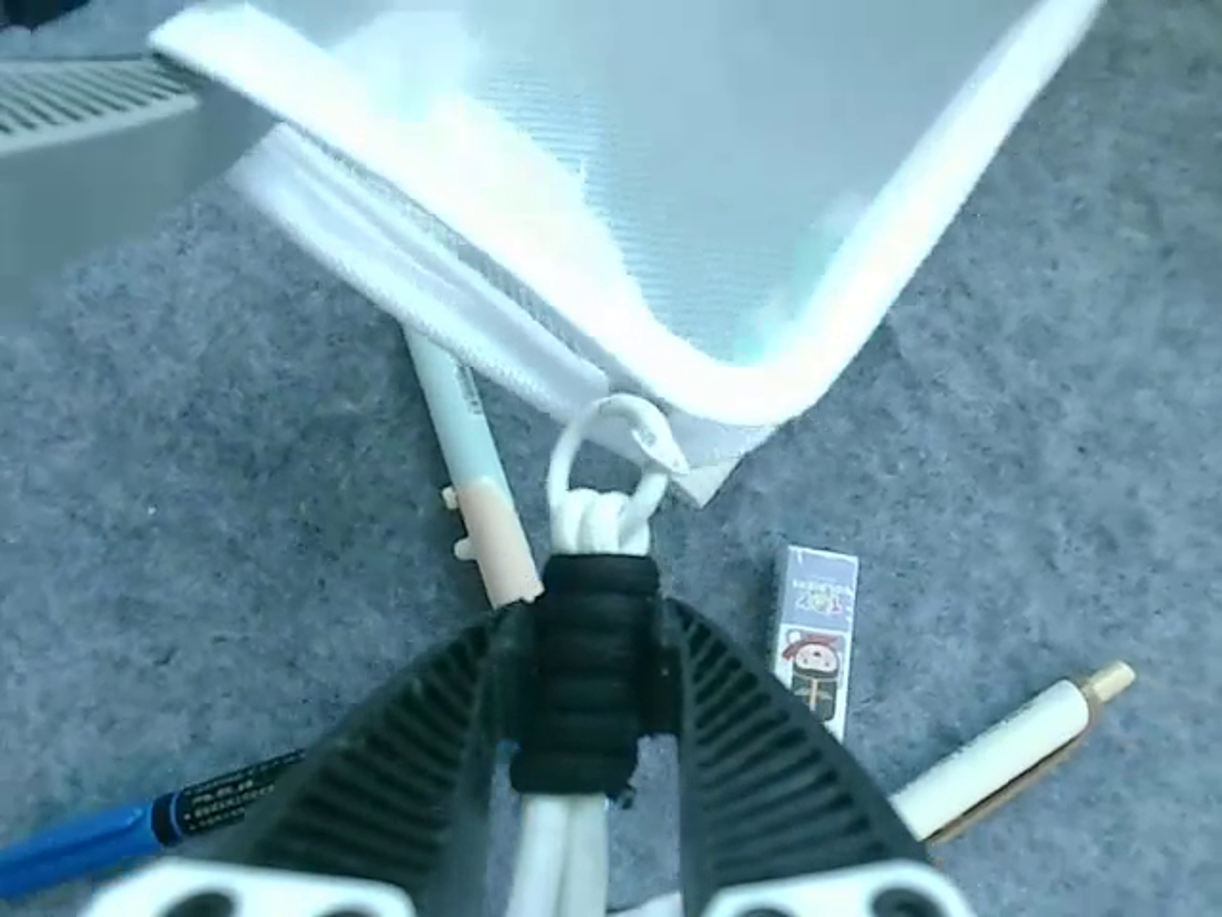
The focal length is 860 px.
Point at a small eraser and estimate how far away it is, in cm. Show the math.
Location: (816, 631)
Edges: (773, 639), (851, 645)
Span in the image = √((851 - 773)² + (645 - 639)²) = 78 px
Physical span ≈ 1.7 cm
Depth = focal length · physical span / span in the image = 860 · 1.7 / 78 = 18.7 cm
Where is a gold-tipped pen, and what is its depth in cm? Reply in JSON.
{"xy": [1003, 747], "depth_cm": 18.5}
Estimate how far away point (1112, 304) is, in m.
0.214
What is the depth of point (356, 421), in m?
0.209
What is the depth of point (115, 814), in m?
0.180
